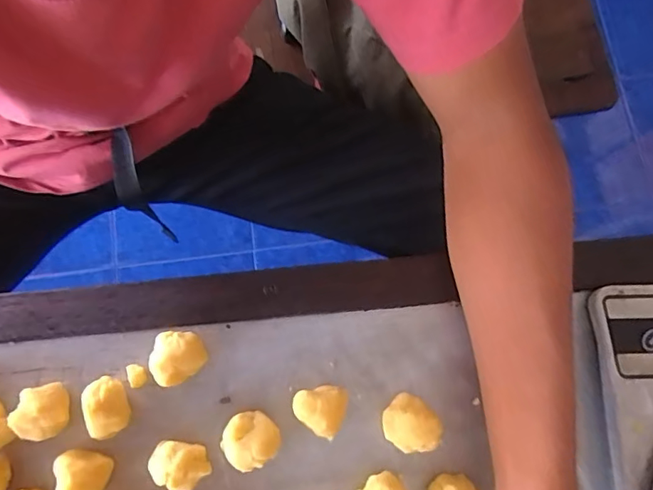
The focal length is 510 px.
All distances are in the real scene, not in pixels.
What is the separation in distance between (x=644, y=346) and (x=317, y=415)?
230mm

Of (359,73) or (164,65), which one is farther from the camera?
(359,73)

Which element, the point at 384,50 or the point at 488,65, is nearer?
the point at 488,65

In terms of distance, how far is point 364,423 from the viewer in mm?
354

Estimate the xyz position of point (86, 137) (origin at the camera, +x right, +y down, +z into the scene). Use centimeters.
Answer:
(-21.8, -9.8, 44.8)

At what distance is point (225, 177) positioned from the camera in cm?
55.0

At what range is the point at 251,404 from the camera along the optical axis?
13.85 inches

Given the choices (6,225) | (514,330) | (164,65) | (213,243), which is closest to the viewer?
(514,330)

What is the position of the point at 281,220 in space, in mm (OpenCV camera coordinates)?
(-49, -27, 546)

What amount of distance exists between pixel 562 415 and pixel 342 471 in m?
0.145

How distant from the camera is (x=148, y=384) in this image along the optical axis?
13.69 inches

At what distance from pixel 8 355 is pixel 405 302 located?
0.942ft

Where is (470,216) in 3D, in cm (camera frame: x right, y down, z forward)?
(9.2, -1.9, 33.2)

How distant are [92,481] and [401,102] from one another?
0.461m

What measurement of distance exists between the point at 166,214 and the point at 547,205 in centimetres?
88.8

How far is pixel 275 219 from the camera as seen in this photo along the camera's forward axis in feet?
1.794

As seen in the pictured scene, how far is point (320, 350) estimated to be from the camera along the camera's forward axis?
14.29 inches

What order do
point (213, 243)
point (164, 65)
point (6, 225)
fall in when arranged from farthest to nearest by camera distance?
point (213, 243) → point (6, 225) → point (164, 65)

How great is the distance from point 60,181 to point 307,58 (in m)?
0.311

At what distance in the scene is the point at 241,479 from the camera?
340 mm

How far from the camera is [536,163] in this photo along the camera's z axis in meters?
0.326

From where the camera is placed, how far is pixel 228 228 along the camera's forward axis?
1.095 m

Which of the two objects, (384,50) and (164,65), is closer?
(164,65)
